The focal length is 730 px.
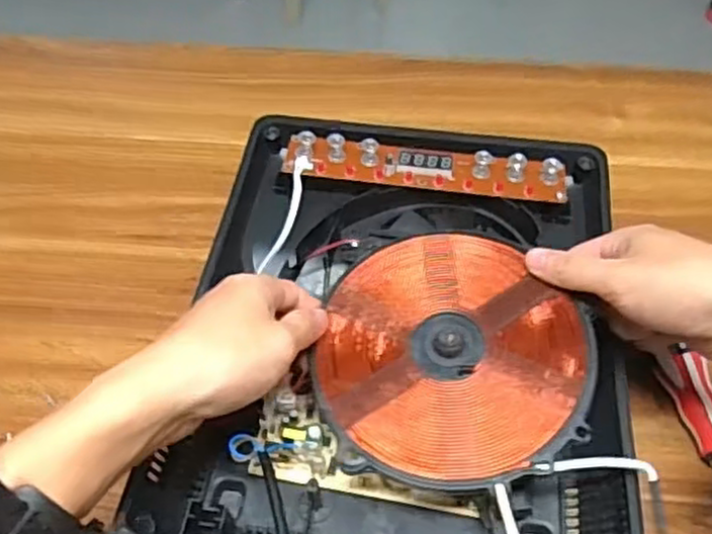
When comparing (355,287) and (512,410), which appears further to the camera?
(355,287)

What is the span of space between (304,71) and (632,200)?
32.7cm

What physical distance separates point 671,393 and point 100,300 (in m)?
0.407

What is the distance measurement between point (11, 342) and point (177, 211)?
163 millimetres

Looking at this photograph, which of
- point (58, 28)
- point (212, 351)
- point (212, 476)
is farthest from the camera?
point (58, 28)

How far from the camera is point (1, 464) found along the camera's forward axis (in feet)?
0.971

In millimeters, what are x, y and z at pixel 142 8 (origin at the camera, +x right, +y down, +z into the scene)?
(-666, -805, 2272)

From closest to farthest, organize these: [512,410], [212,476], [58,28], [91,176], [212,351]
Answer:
[212,351] → [512,410] → [212,476] → [91,176] → [58,28]

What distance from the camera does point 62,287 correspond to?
55.6 centimetres

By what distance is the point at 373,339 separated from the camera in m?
0.425

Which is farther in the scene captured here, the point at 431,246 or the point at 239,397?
the point at 431,246

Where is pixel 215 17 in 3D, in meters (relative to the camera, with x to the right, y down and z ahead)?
(-0.427, -0.760, 2.224)

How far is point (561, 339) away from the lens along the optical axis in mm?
408

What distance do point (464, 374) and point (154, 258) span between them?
11.11 inches

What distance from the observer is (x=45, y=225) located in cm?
59.4

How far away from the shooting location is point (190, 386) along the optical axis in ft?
1.087

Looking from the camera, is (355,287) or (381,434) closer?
(381,434)

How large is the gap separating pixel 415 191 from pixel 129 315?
23.1 centimetres

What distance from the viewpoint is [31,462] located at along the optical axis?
300 millimetres

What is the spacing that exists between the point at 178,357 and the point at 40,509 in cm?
8.4

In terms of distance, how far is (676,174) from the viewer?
62.5 cm

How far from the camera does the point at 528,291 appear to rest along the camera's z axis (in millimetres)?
428

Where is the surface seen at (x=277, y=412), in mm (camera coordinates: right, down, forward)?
(-48, 89, 447)
